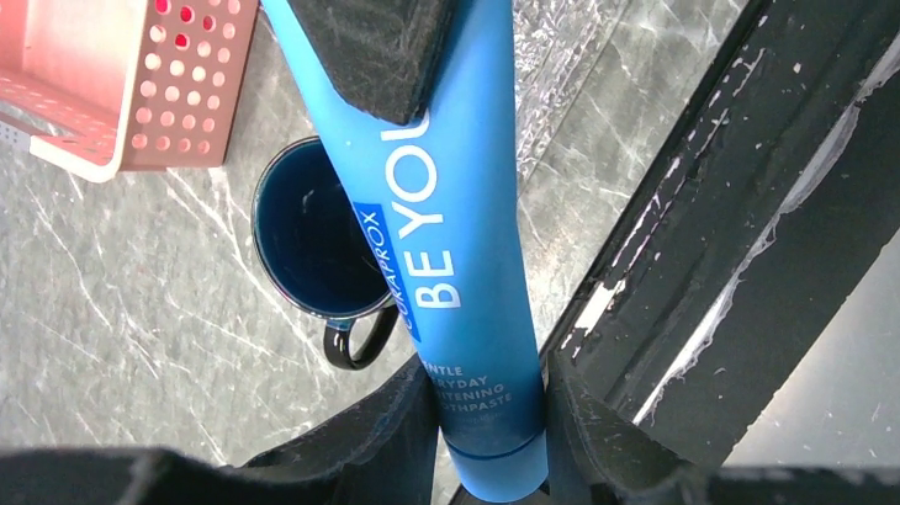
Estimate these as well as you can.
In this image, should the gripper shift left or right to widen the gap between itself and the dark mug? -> right
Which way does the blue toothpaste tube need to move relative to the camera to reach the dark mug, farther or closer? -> farther
